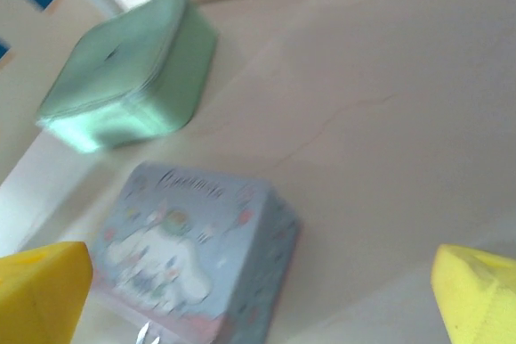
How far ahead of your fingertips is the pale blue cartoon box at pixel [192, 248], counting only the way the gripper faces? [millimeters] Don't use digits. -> One hundred forty millimetres
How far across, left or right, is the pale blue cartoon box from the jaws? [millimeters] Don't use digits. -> Left: fifty-five millimetres
